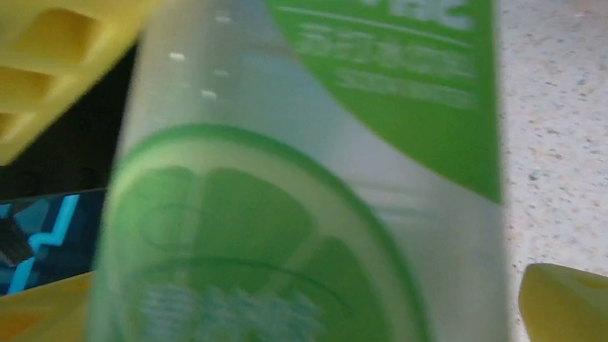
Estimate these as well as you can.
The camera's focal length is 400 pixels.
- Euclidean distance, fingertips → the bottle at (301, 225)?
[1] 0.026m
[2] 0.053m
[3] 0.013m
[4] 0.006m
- [2]
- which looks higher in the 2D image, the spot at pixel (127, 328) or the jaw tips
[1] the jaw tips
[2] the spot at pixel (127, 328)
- [1]
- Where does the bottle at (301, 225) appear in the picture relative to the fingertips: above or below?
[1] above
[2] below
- [1]
